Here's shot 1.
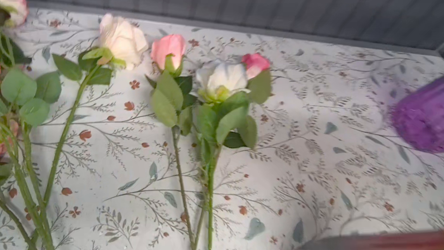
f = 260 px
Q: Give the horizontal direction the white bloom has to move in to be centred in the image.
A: right
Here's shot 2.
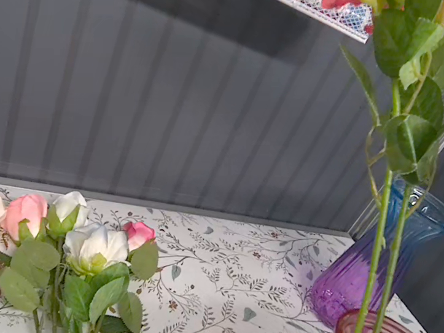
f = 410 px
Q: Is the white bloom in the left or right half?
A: left
